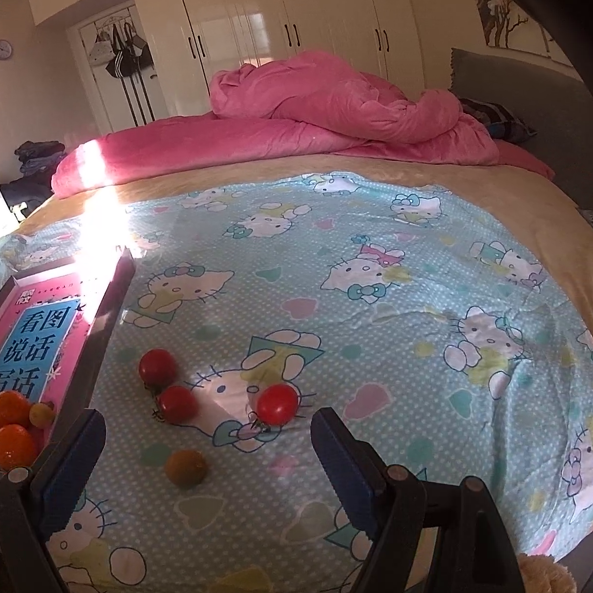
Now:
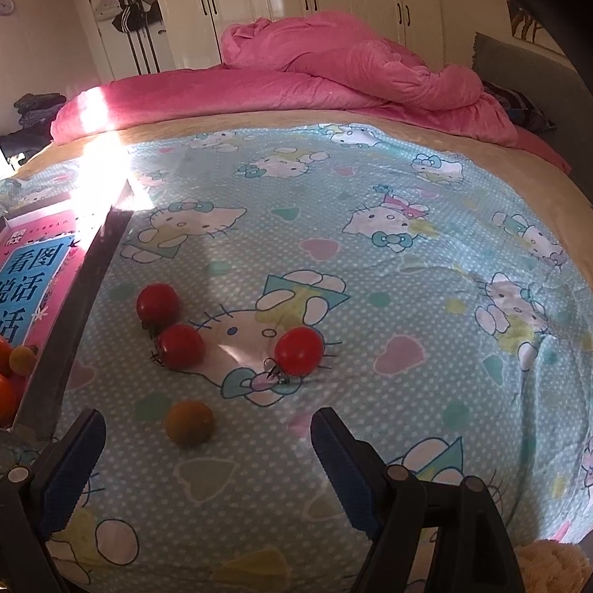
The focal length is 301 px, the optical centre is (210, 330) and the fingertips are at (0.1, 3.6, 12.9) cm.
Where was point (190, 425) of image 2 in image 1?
[187, 469]
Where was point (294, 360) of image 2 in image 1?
[273, 413]
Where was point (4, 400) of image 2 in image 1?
[27, 449]
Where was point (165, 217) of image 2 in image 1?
[161, 282]
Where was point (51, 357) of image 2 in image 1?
[66, 413]
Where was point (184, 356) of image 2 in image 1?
[181, 412]
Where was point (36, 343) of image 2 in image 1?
[52, 400]
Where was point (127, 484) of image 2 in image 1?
[136, 518]
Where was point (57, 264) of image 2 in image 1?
[66, 326]
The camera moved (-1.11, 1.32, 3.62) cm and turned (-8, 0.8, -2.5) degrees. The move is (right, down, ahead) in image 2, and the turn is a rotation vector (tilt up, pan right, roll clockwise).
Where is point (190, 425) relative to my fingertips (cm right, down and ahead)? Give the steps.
Same point in image 1: (187, 469)
Lens distortion: too large to triangulate
Estimated depth ~ 15.7 cm
Right of the camera ~ -1.0 cm
Down from the camera ~ 5.2 cm
Offset = (right, down, depth) - fingertips = (-1.0, 5.2, 15.7) - (0.1, 3.6, 12.9) = (-1.1, 1.6, 2.8) cm
Between the fingers? no
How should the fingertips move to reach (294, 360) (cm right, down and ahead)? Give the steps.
Same point in image 1: (273, 413)
Lens distortion: small
With the camera's turn undone = (273, 413) rotated by (8, -0.8, 2.5) degrees = (264, 371)
Disparity in x = 264 - 294 = -30 px
Pixels from centre = 264 - 210 = 54 px
Depth = (focal length * move right - pixels from centre * move ahead) / disparity = (301 * (-1.11) - 54 * 3.62) / (-30) = (-334.11 - 195.48) / (-30) = -529.59 / (-30) = 17.7 cm
Right of the camera ~ 5.1 cm
Down from the camera ~ 1.8 cm
Offset = (right, down, depth) - fingertips = (5.1, 1.8, 17.7) - (0.1, 3.6, 12.9) = (5.0, -1.8, 4.8) cm
Between the fingers? no
